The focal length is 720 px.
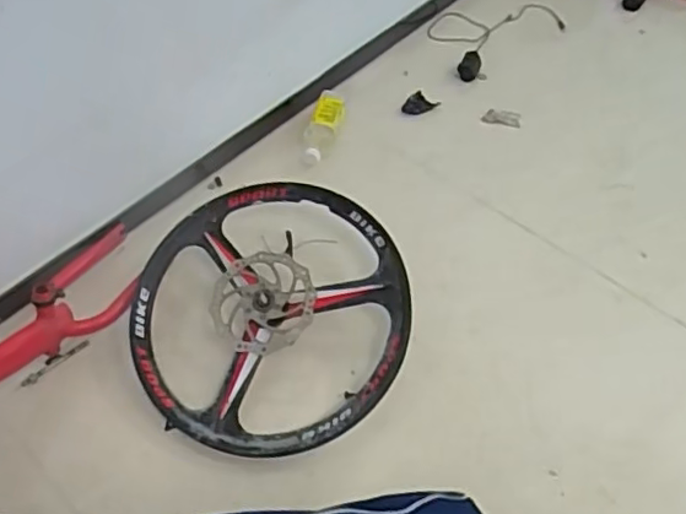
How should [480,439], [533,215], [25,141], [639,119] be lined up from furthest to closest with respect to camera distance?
1. [639,119]
2. [533,215]
3. [480,439]
4. [25,141]

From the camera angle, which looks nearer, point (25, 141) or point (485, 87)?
point (25, 141)

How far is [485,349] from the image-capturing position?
1083 millimetres

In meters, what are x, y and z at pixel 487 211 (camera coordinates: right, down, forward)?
(0.252, -0.081, 1.275)

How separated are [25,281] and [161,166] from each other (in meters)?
0.283

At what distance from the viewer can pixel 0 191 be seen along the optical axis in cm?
88.2

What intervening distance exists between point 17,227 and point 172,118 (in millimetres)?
291

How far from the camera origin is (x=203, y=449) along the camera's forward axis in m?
1.009

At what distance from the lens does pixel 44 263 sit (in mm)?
1116

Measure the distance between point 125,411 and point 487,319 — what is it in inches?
21.86

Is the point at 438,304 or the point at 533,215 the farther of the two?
the point at 533,215

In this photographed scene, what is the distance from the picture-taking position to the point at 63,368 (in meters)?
1.094

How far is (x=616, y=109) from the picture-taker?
4.680ft

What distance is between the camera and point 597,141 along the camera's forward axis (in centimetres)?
137.8

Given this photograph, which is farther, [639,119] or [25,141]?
[639,119]

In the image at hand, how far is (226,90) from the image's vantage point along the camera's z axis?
4.042 feet

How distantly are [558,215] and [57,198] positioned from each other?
82.0cm

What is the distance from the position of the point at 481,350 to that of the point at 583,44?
80.2cm

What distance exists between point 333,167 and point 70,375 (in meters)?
0.572

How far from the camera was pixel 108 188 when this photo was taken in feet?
3.563

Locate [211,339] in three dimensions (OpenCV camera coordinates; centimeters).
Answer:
(-20.4, 12.6, 112.1)

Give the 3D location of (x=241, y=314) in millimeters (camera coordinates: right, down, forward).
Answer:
(-148, 82, 1048)

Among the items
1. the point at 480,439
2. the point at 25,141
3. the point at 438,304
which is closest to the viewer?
the point at 25,141
